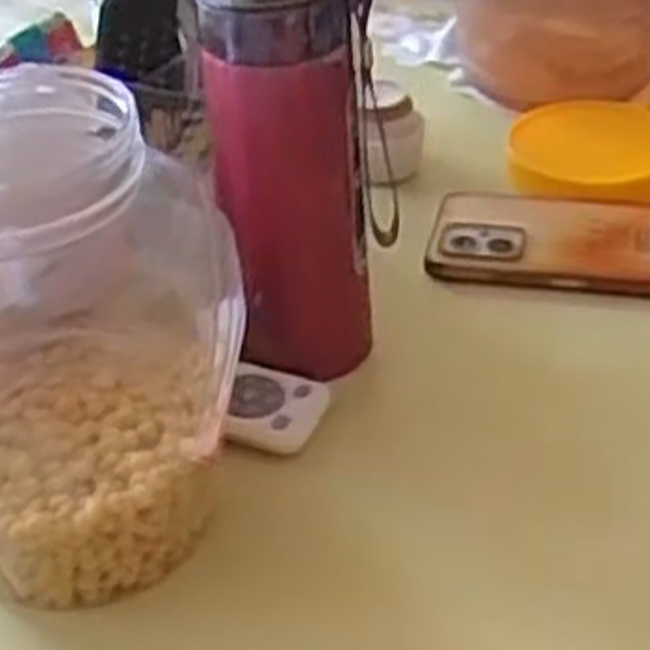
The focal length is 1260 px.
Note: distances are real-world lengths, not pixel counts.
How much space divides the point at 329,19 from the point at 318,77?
2.5 centimetres

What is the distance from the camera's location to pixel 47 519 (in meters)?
0.455

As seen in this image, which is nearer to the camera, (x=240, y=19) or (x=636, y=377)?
(x=240, y=19)

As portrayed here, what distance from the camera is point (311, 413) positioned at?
0.560m

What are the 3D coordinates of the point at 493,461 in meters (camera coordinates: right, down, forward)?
(0.071, 0.058, 0.551)

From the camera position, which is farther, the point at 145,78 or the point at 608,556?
the point at 145,78

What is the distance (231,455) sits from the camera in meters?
0.546

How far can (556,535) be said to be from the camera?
1.717 feet

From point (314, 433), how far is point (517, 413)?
3.61 inches

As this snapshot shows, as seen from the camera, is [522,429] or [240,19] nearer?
[240,19]

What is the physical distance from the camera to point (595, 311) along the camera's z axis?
623 mm

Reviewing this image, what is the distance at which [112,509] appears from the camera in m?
0.449

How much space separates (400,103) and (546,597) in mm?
323

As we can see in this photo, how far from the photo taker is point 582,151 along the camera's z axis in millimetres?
705

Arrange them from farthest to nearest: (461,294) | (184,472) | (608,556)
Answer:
1. (461,294)
2. (608,556)
3. (184,472)

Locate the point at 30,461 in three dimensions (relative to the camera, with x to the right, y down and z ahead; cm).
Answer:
(-11.4, 5.3, 49.1)

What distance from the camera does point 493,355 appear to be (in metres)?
0.603

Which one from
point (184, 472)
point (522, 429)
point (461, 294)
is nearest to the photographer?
point (184, 472)

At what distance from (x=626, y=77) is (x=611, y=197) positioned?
0.129 m

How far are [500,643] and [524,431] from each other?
11.5 centimetres

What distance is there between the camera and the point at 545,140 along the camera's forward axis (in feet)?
2.345

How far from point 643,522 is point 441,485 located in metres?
0.082

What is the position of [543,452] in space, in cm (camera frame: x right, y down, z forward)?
(9.3, 5.4, 55.6)
